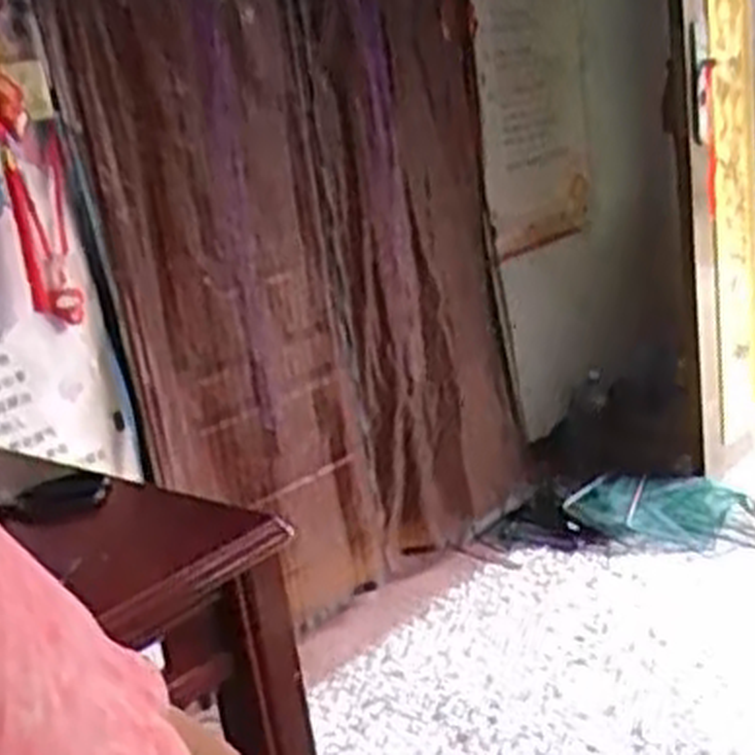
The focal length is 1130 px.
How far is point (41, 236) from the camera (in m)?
1.693
